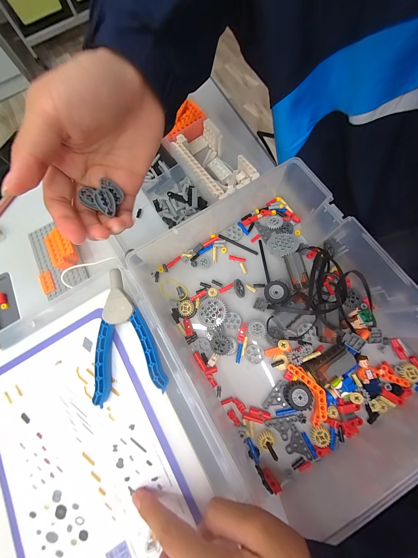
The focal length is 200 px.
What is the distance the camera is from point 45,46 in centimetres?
137.8

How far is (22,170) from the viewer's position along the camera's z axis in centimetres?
12.6

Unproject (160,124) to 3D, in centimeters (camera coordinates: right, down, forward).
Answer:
(-4.0, -12.7, 16.3)

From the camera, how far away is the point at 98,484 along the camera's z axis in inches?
6.95

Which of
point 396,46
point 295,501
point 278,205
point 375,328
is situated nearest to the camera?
point 396,46

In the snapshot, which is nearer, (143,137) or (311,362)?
(143,137)

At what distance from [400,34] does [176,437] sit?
1.214 ft

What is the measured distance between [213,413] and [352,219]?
0.269m

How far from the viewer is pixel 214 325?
25.3cm

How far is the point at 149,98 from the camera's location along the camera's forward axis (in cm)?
14.7

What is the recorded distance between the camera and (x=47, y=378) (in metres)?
0.205

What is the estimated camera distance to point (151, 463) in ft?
0.584

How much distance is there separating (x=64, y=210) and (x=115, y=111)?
0.081m

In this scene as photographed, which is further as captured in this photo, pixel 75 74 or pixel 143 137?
pixel 143 137

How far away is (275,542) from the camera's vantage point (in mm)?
132

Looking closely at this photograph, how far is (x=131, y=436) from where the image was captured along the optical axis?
0.607 feet

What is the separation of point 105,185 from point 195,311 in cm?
17.2

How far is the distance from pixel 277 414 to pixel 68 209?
29.4 cm

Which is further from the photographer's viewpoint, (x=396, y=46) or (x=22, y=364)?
(x=22, y=364)

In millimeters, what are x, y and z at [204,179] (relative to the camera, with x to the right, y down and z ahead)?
(-6, -145, 288)

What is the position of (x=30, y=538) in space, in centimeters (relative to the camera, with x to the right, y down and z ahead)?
(-15.2, 22.2, 16.9)

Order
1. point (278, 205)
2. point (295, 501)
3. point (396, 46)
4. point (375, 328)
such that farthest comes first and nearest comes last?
point (278, 205) → point (375, 328) → point (295, 501) → point (396, 46)

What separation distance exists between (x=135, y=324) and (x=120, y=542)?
17.6cm
